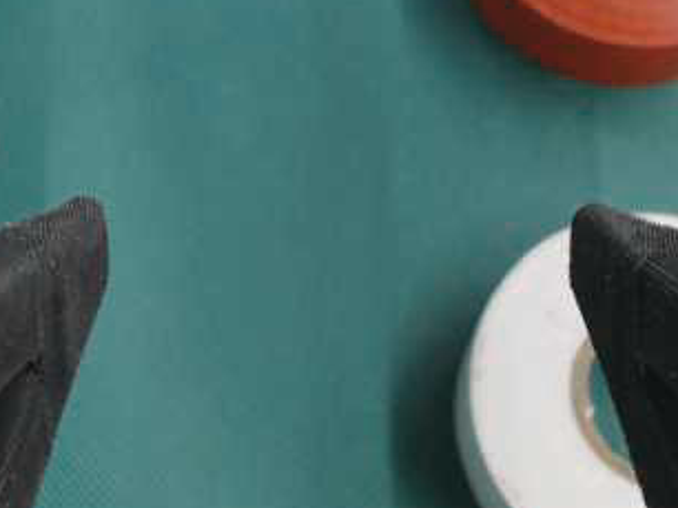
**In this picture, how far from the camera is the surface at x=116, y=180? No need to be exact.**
Approximately 30 cm.

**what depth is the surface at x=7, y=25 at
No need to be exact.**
Estimated at 31 cm.

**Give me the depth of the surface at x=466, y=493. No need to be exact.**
Maybe 28 cm.

